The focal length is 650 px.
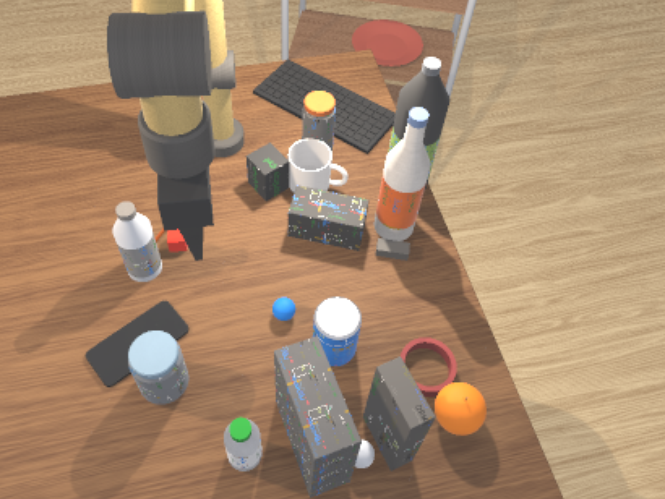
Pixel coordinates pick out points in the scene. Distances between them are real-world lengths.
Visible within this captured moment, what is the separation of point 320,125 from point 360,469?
608mm

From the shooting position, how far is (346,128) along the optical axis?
1358 millimetres

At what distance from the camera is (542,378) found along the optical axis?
2.075 m

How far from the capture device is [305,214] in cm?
115.9

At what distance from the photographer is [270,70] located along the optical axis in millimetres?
1468

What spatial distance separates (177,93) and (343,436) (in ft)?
1.614

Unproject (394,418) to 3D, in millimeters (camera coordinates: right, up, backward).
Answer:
(83, -224, -886)

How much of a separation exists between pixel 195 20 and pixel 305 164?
804mm

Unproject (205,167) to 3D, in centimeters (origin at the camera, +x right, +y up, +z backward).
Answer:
(-12.3, 8.0, -62.3)

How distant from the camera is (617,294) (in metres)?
2.256

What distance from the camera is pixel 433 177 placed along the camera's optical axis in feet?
8.179

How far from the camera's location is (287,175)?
1250mm

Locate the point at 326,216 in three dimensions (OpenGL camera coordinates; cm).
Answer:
(-1.0, 6.1, -116.0)

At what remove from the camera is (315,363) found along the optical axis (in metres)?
0.880

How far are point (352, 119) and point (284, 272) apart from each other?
1.303ft

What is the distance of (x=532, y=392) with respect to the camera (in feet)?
6.716
